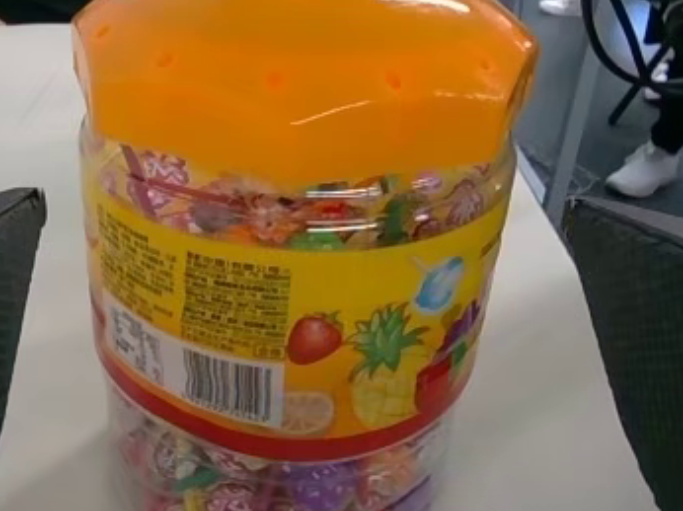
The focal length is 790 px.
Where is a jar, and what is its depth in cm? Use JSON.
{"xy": [291, 291], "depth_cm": 17.8}
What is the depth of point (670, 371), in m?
0.077
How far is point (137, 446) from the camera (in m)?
0.224
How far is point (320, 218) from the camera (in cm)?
17.2
